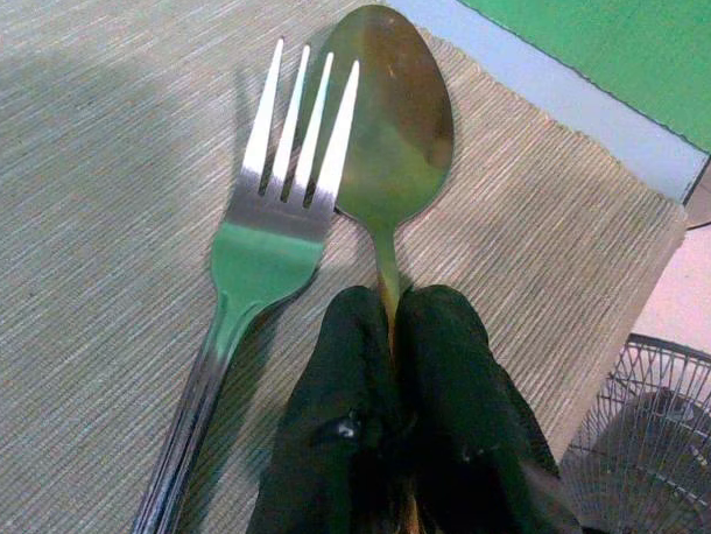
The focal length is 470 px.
What's the distance to the fork from the camera position? Use a full sentence.
In camera coordinates, the fork has a depth of 0.106m.
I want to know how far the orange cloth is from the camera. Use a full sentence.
I'd need a view that shows the orange cloth, and this one doesn't.
how far away is pixel (74, 274) from the camera in this shot
Use a full sentence.
The range from the camera to pixel (74, 274) is 0.106m.
